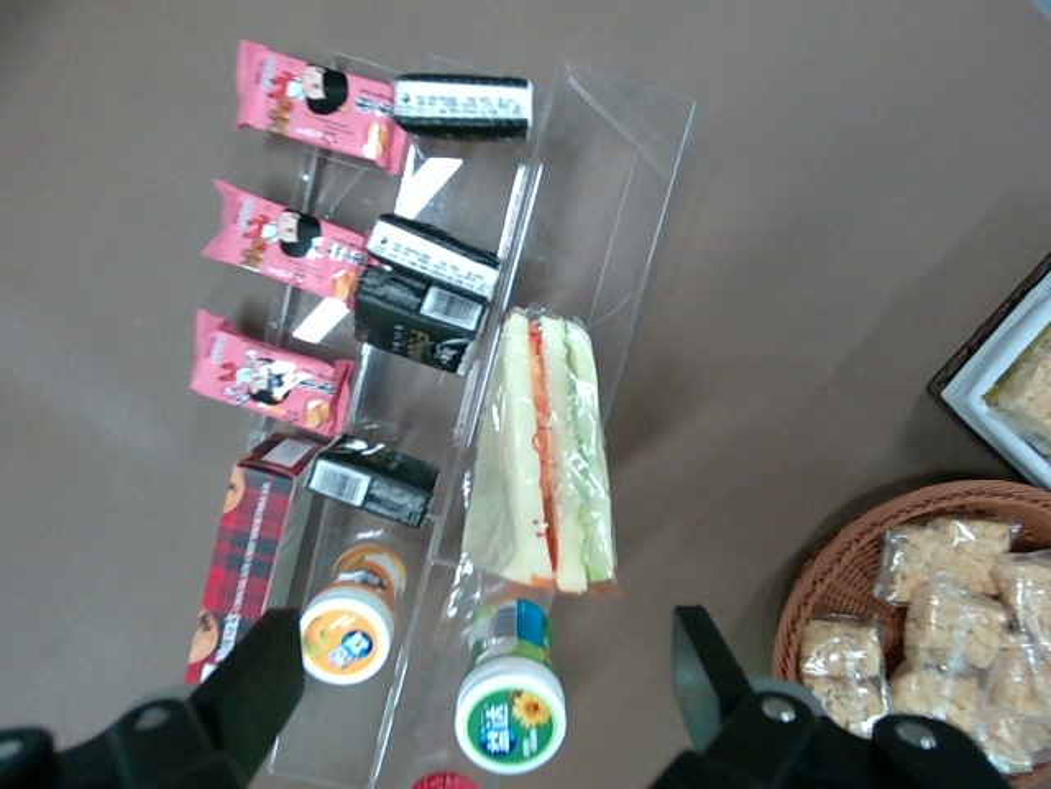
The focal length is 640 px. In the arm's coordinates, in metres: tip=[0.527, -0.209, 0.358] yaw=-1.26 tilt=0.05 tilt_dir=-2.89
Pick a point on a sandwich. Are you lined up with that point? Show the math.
Sandwich: at (537, 526)
Spot straight below the gripper: (513, 460)
Offset right in the image ≈ 0.010 m
Offset up in the image ≈ -0.023 m
Image right, in the arm's axes = (cos(yaw), sin(yaw)) = (cos(-1.26), sin(-1.26)) = (0.306, -0.952)
Image up, in the arm's axes = (-sin(yaw), cos(yaw)) = (0.952, 0.306)
Move = offset right × image right + offset up × image up = 0.010 × (0.306, -0.952) + (-0.023) × (0.952, 0.306) = (-0.019, -0.017) m
Goal = tip + move = (0.527, -0.209) + (-0.019, -0.017) = (0.508, -0.226) m
Distance to move = √((-0.019)² + (-0.017)²) = 0.025 m
Lined up (within 0.02 m)? 0.025 ≥ 0.02, so no
